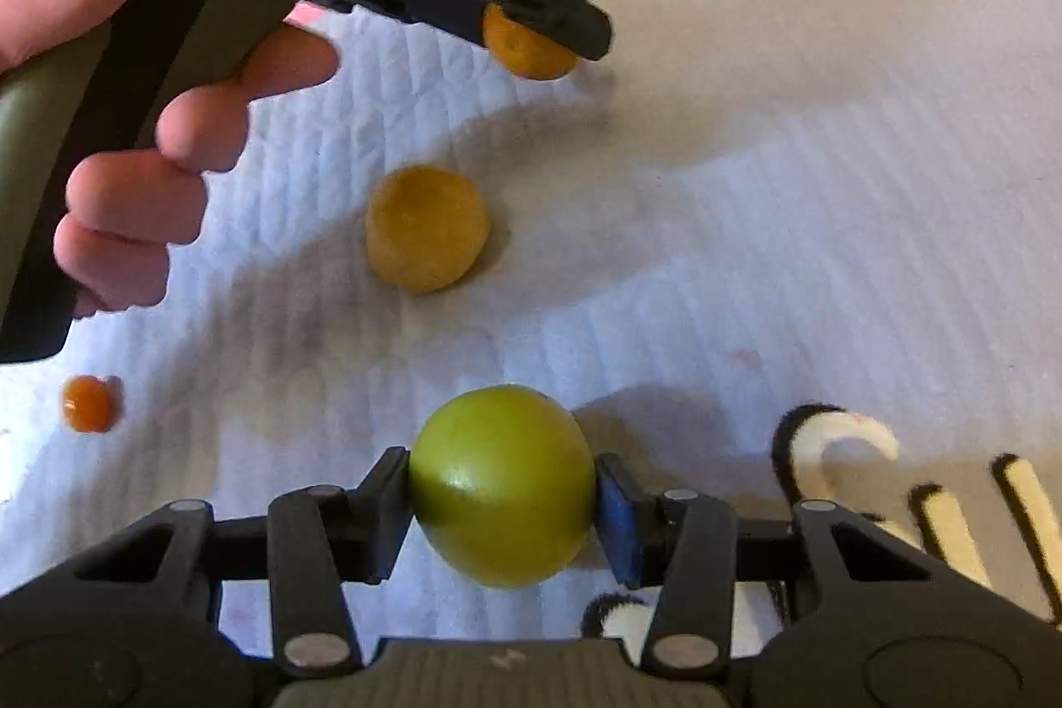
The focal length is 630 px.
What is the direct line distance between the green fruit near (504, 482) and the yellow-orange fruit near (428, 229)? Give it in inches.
4.7
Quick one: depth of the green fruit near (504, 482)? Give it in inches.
4.5
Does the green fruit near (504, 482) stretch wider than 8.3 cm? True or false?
False
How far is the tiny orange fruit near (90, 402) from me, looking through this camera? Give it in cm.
23.6
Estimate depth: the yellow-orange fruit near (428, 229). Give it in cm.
21.4
